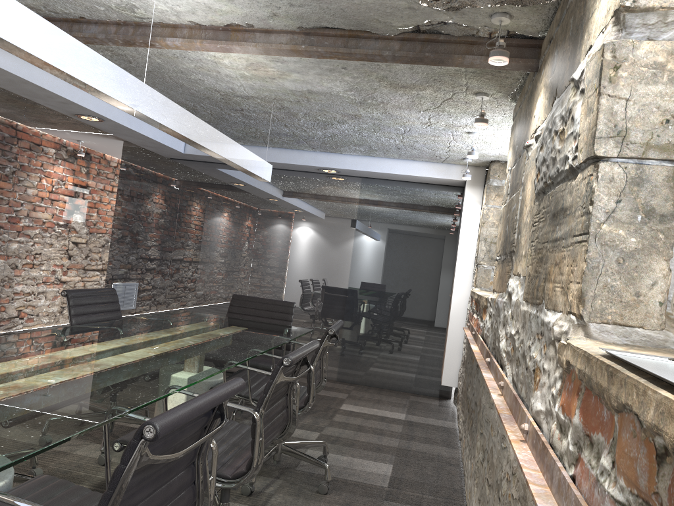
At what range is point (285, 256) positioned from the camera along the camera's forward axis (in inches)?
231

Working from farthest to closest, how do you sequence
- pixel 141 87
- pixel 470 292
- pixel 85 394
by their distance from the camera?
1. pixel 470 292
2. pixel 141 87
3. pixel 85 394

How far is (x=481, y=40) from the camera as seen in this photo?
2.42m

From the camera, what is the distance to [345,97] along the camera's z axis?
353 centimetres

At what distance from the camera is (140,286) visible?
6122mm

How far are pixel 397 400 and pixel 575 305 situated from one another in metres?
4.15

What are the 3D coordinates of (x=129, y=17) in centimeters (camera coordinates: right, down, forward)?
(-94, -107, 266)

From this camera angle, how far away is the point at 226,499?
7.14 ft

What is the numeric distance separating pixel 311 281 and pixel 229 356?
3345 mm

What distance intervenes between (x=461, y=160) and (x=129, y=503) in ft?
14.0

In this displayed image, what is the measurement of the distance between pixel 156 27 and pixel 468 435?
2.74 meters

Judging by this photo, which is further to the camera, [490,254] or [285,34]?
[490,254]

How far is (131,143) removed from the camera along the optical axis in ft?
20.3

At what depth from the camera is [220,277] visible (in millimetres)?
5970

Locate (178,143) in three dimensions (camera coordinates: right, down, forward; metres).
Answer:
(-1.50, -1.03, 5.52)

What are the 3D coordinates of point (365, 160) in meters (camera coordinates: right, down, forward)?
(0.26, -0.84, 5.33)

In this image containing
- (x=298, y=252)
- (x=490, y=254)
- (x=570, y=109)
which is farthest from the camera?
(x=298, y=252)

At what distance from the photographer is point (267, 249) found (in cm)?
590

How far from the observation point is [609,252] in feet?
3.89

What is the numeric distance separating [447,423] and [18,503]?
3.96 meters

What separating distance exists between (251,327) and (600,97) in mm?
2654

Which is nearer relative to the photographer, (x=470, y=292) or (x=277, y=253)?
(x=470, y=292)
